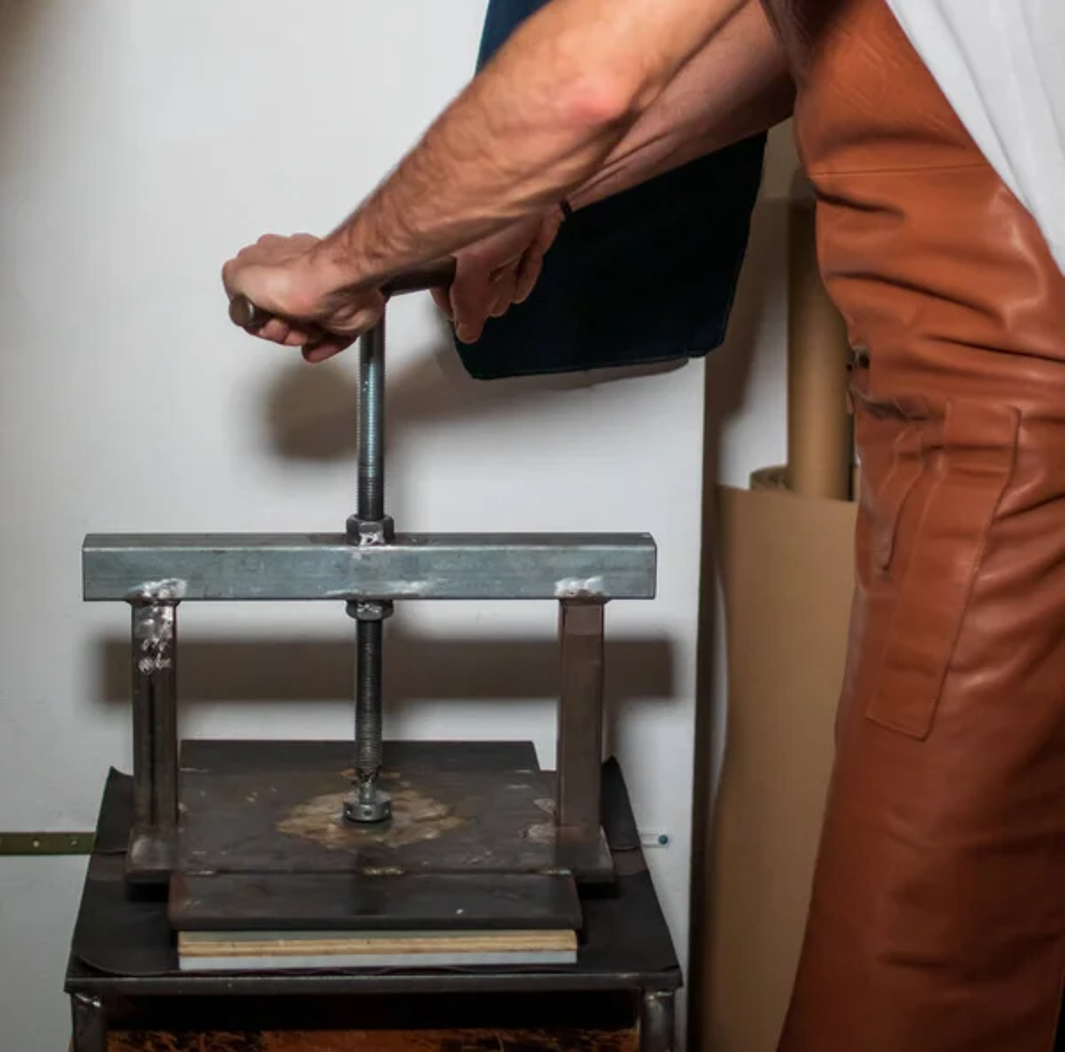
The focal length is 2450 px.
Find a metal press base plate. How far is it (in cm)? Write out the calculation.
Location: (384, 866)
Edges: (181, 834), (607, 852)
Size in the image = √((607 − 181)² + (852 − 834)²) = 426 px
Physical size ≈ 31.2 cm
Depth = focal length × physical size ÷ size in the image = 2450 × 31.2 ÷ 426 = 179.4 cm
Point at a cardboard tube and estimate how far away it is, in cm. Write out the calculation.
Location: (813, 369)
Edges: (803, 199), (824, 497)
Size in the image = √((824 − 803)² + (497 − 199)²) = 299 px
Physical size ≈ 27.1 cm
Depth = focal length × physical size ÷ size in the image = 2450 × 27.1 ÷ 299 = 222.1 cm
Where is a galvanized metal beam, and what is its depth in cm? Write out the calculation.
Location: (370, 566)
Edges: (82, 566), (652, 566)
Size in the image = 652 − 82 = 570 px
Physical size ≈ 41.5 cm
Depth = focal length × physical size ÷ size in the image = 2450 × 41.5 ÷ 570 = 178.4 cm
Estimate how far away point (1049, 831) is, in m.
1.521
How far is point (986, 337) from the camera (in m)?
1.478
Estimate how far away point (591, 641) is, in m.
1.808
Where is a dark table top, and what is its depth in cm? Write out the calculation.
Location: (149, 946)
Edges: (75, 930), (666, 930)
Size in the image = 666 − 75 = 591 px
Physical size ≈ 41.2 cm
Depth = focal length × physical size ÷ size in the image = 2450 × 41.2 ÷ 591 = 170.8 cm
